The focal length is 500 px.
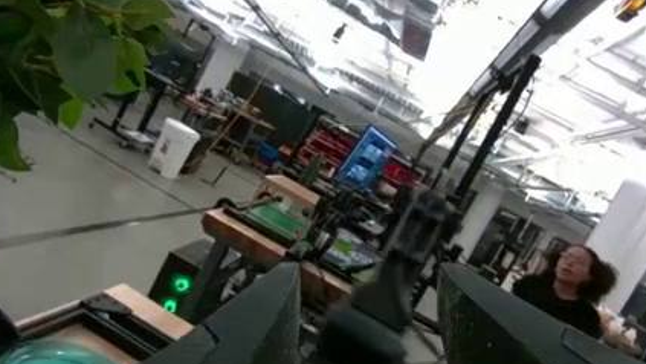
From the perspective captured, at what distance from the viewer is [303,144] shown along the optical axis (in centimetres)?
578.8

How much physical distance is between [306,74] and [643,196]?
3.73m

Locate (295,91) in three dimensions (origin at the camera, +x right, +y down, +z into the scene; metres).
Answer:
(-0.321, -1.059, 5.840)

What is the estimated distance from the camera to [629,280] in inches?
179.97

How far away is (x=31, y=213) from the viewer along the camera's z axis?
131.17 inches

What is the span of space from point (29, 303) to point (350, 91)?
13.334 feet

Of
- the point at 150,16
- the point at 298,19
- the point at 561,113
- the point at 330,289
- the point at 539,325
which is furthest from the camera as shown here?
the point at 298,19

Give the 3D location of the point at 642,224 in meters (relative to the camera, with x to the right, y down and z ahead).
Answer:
(3.052, 0.401, 4.640)

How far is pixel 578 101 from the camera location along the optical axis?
5.03 m

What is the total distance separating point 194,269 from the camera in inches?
93.53

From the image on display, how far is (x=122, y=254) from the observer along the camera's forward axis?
135.91 inches

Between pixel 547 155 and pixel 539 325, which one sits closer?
pixel 539 325

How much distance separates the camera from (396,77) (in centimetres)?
557.5

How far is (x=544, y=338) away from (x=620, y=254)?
5437 mm

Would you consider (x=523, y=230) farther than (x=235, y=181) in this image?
No

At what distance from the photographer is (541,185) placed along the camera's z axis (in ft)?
17.19

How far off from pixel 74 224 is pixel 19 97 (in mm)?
3683

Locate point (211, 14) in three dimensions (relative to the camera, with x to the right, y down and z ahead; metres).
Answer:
(-1.298, -1.944, 5.835)

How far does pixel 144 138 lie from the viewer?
622.2cm

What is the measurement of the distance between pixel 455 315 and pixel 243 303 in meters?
0.04

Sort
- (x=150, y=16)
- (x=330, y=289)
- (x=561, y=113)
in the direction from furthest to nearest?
1. (x=561, y=113)
2. (x=330, y=289)
3. (x=150, y=16)

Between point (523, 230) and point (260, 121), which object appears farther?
point (260, 121)

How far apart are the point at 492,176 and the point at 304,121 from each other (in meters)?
2.21
